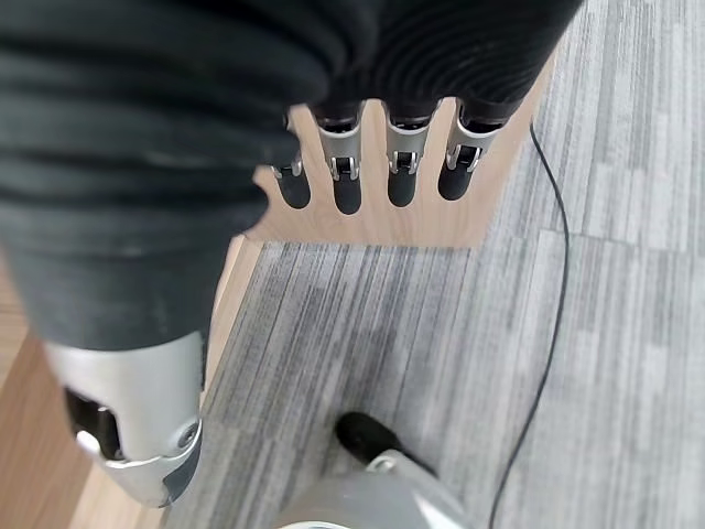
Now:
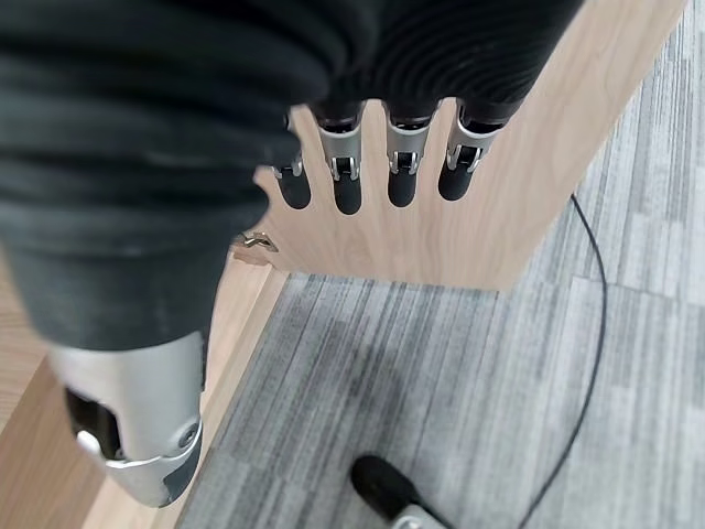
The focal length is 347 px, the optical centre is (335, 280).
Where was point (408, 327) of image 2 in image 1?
[384, 289]
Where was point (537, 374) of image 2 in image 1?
[507, 325]
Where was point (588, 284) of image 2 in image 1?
[555, 236]
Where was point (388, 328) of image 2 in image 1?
[365, 292]
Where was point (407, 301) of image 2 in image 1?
[382, 264]
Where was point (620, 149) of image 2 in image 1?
[585, 99]
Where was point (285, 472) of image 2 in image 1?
[274, 433]
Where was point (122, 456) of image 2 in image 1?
on the gripper
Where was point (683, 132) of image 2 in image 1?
[646, 80]
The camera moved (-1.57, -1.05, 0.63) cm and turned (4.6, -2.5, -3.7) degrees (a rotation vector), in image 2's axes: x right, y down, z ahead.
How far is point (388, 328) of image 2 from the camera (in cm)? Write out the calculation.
In image 1: (365, 292)
Lens distortion: small
Without the rotation = (365, 292) rotated by (-4.6, 2.5, 3.7) degrees = (379, 323)
Shift in x = 379 − 388 = -9 px, too small to triangulate
Depth ≈ 63.8 cm
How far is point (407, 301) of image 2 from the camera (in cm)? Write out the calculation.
In image 1: (382, 264)
Lens distortion: small
Without the rotation = (382, 264) rotated by (-4.6, 2.5, 3.7) degrees = (398, 295)
Shift in x = 398 − 407 = -9 px, too small to triangulate
Depth ≈ 64.8 cm
